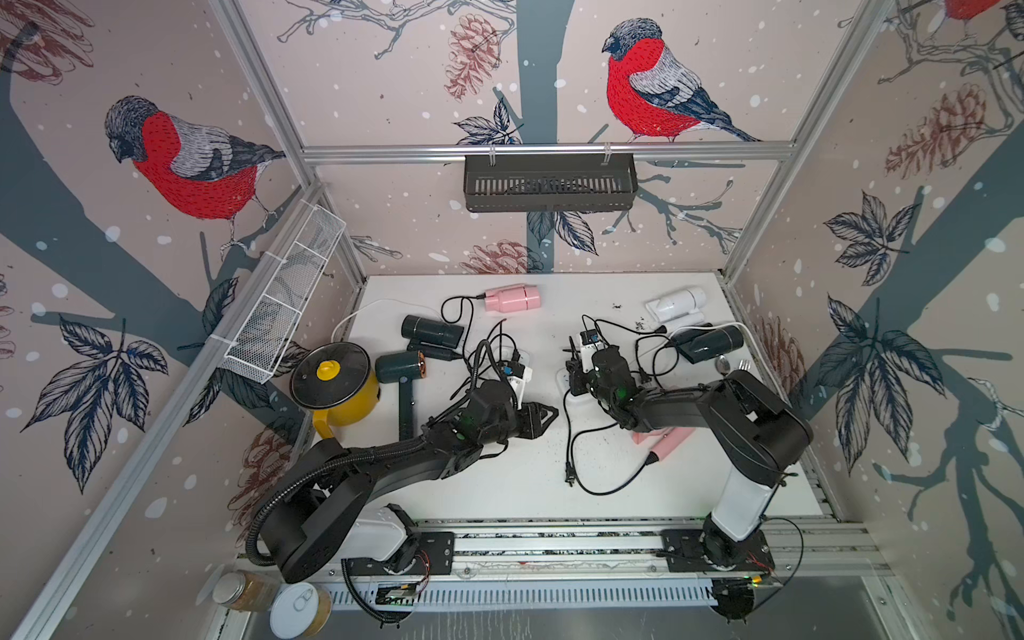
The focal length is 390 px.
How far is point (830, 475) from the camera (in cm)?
87.0
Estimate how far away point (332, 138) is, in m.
0.93
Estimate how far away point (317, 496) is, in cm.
48.2
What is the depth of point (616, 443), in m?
0.89
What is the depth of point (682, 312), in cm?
109.6
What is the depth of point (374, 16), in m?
0.76
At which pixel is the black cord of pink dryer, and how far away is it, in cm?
(479, 296), 115.4 cm
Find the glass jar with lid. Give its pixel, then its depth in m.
(246, 591), 0.635 m
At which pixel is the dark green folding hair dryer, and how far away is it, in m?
(700, 345), 1.006 m
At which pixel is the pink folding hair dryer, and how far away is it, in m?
(508, 298), 1.100 m
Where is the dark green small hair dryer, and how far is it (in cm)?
(438, 341), 102.3 cm
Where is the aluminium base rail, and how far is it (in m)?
(442, 567), 0.731 m
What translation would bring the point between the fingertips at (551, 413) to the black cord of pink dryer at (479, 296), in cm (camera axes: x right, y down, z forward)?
-19.1, -25.9, 32.5
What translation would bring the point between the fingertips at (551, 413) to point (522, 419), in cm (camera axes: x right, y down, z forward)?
-6.2, -1.2, -8.4
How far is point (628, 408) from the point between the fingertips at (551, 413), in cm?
18.2
